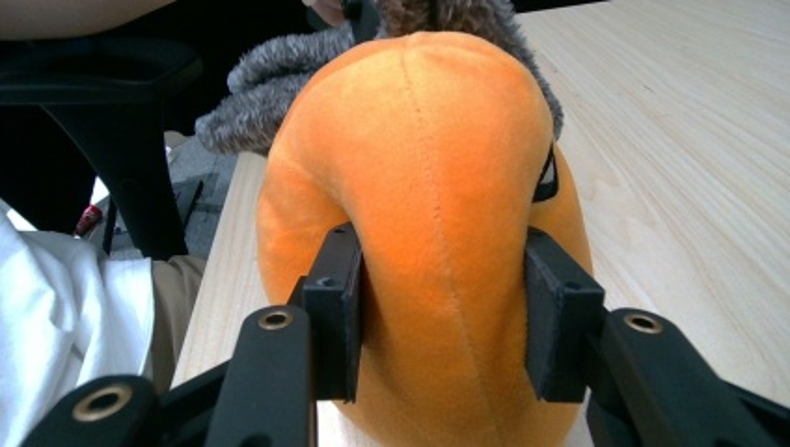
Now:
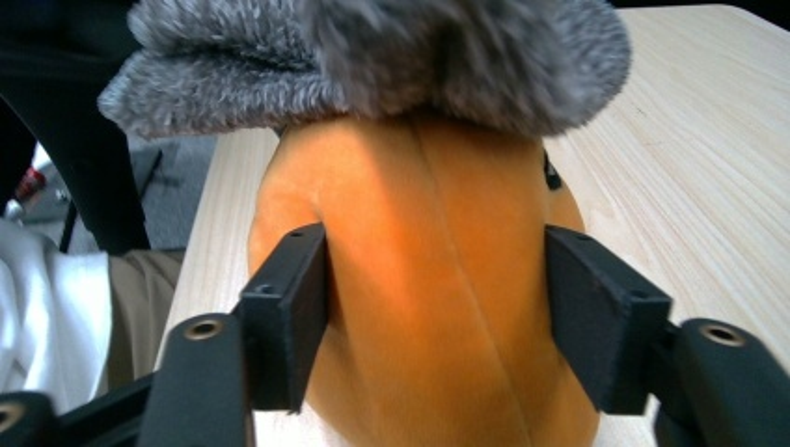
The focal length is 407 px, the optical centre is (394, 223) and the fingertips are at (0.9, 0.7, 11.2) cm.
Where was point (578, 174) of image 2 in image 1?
[582, 149]
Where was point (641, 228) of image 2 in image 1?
[647, 192]
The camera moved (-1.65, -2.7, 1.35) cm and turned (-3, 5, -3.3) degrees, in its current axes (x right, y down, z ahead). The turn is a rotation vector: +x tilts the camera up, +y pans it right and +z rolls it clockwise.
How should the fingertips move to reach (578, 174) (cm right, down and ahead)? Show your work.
In image 1: (582, 149)
Lens distortion: small
Without the rotation = (582, 149) rotated by (3, -5, 3.3) degrees = (546, 140)
Shift in y = 140 - 174 = -34 px
Pixels from centre = 140 - 223 = -83 px
Depth = (focal length × move down - pixels from centre × move ahead) / shift = (407 × (-2.7) - (-83) × 1.35) / (-34) = (-1098.9 - (-112.05)) / (-34) = -986.85 / (-34) = 29.0 cm
Right of the camera = (x - centre x) × depth / focal length = (578 - 394) × 29.0 / 407 = 13.1 cm
Down from the camera = (y - centre y) × depth / focal length = (174 - 223) × 29.0 / 407 = -3.5 cm
From the fingertips = (right, down, depth) - fingertips = (13.1, -3.5, 29.0) - (0.9, 0.7, 11.2) = (12.2, -4.2, 17.8) cm
Is that point where the fingertips would close? no
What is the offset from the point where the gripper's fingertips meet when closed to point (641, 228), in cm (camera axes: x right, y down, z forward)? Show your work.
In image 1: (647, 192)
Lens distortion: small
Without the rotation = (647, 192) rotated by (3, -5, 3.3) degrees = (603, 186)
Shift in y = 186 - 228 = -42 px
Pixels from centre = 186 - 223 = -37 px
Depth = (focal length × move down - pixels from centre × move ahead) / shift = (407 × (-2.7) - (-37) × 1.35) / (-42) = (-1098.9 - (-49.95)) / (-42) = -1048.95 / (-42) = 25.0 cm
Right of the camera = (x - centre x) × depth / focal length = (641 - 394) × 25.0 / 407 = 15.2 cm
Down from the camera = (y - centre y) × depth / focal length = (228 - 223) × 25.0 / 407 = 0.3 cm
From the fingertips = (right, down, depth) - fingertips = (15.2, 0.3, 25.0) - (0.9, 0.7, 11.2) = (14.3, -0.4, 13.8) cm
Is that point where the fingertips would close? no
